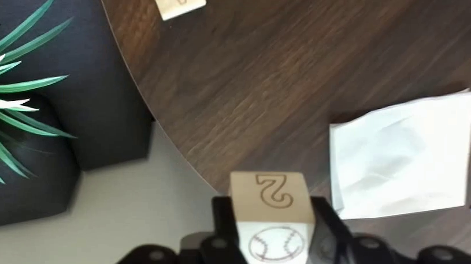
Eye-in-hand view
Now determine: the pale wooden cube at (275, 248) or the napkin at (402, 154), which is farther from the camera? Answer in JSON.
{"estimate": "napkin"}
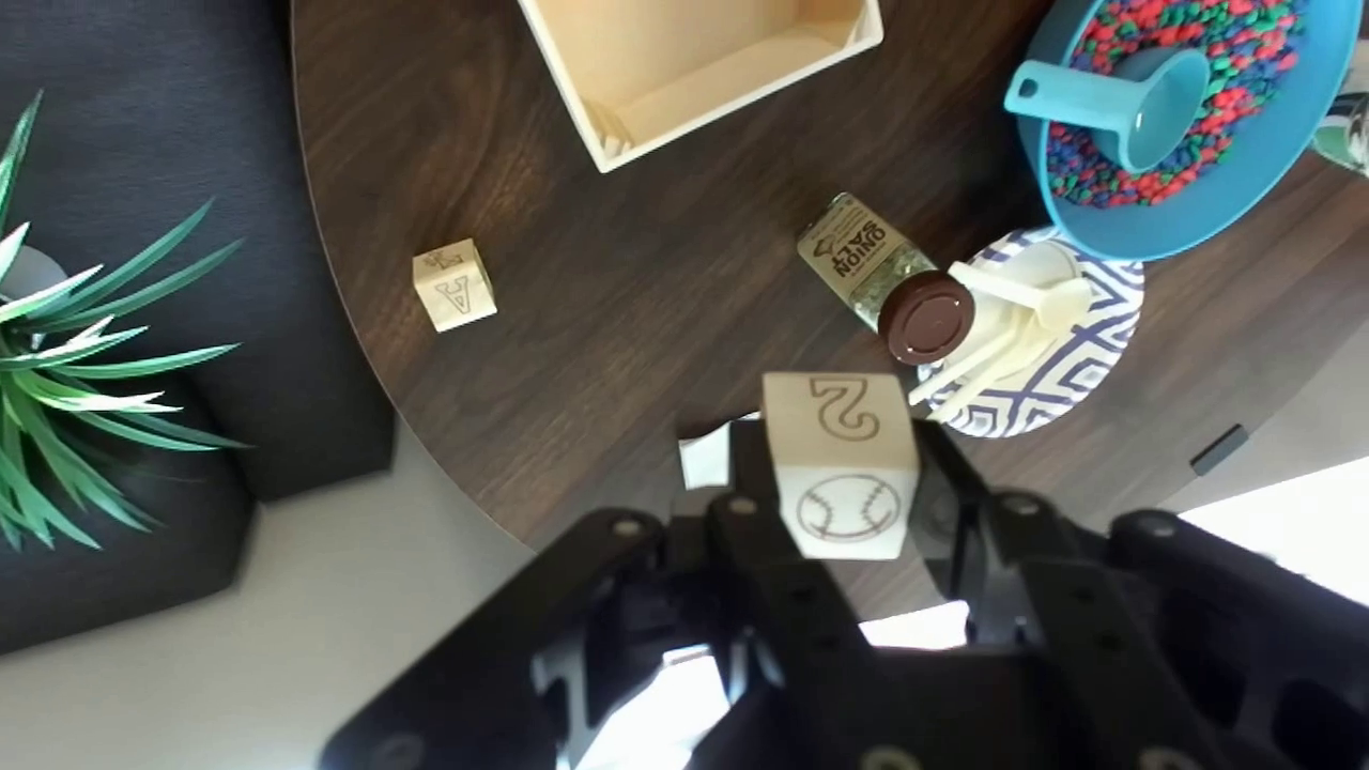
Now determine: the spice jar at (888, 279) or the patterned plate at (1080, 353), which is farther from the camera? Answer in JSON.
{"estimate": "patterned plate"}
